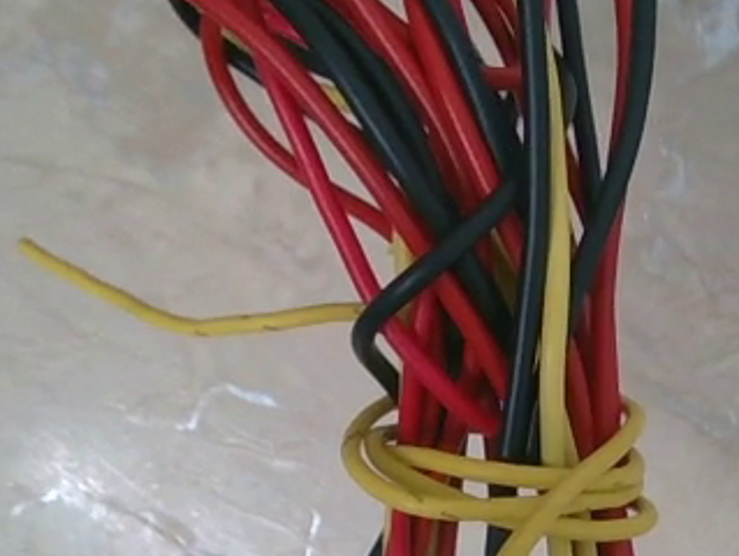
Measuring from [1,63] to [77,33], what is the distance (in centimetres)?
2.5

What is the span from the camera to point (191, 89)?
10.83 inches

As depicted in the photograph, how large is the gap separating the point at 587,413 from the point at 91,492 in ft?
0.65

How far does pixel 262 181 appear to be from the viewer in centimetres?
26.8

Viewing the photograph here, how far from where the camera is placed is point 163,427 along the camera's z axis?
0.872 ft

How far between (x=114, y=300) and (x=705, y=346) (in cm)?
16.6

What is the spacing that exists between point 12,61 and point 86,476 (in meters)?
0.12

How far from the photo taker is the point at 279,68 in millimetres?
109

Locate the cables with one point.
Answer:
(501,476)

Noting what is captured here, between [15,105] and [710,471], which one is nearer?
[710,471]

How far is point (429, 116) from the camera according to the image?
10.7 centimetres

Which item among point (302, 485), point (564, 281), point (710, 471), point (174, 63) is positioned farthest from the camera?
point (174, 63)

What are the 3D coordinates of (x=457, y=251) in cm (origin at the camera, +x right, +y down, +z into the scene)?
(1.0, -0.3, 10.4)

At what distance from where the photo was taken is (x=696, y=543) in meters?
0.23

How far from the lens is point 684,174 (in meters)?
0.24

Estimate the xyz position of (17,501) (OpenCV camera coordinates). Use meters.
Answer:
(-0.101, 0.065, 0.272)

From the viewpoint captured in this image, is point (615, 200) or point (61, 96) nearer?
point (615, 200)

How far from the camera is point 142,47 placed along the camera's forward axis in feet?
0.92
